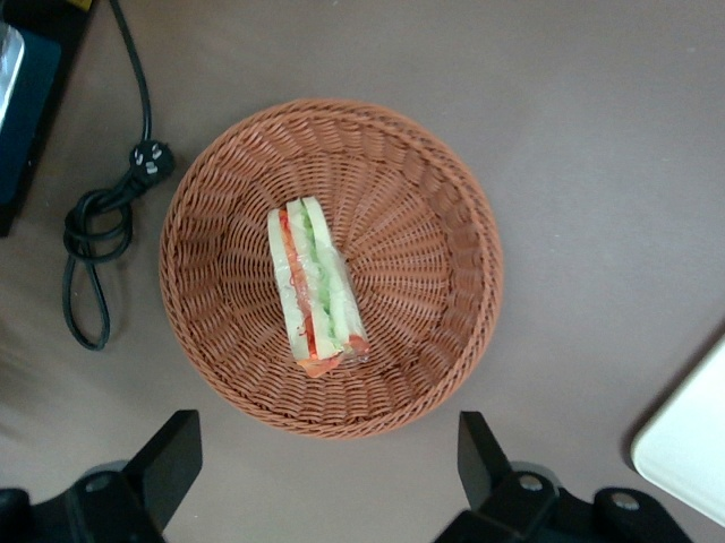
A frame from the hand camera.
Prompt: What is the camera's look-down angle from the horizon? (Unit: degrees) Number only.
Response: 78

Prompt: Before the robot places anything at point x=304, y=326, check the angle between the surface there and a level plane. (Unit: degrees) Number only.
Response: 40

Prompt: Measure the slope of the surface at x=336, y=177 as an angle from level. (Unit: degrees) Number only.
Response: 7

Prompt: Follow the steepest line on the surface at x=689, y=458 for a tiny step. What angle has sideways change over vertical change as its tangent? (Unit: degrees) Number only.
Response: 89

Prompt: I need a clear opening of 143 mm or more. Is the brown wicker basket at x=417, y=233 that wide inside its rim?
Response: Yes

